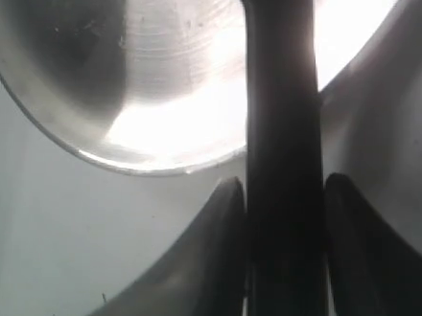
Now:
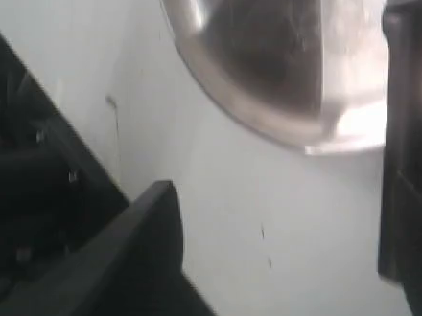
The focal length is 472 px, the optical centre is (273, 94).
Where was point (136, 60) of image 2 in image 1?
out of view
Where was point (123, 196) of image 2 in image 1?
out of view
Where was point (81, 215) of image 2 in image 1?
out of view
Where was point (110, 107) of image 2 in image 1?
out of view
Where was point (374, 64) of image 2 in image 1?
[224, 36]
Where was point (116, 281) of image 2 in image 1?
on the gripper
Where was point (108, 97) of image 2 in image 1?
out of view
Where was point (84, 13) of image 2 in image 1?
out of view
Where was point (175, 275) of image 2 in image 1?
on the gripper
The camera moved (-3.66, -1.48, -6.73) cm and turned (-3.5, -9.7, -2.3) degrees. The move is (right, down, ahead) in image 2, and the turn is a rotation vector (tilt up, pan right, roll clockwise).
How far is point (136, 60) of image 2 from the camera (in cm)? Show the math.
Match in image 1: out of view, so can't triangulate
Estimated depth: about 37.4 cm
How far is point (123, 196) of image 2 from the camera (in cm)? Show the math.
Match in image 1: out of view, so can't triangulate
Estimated depth: about 40.7 cm
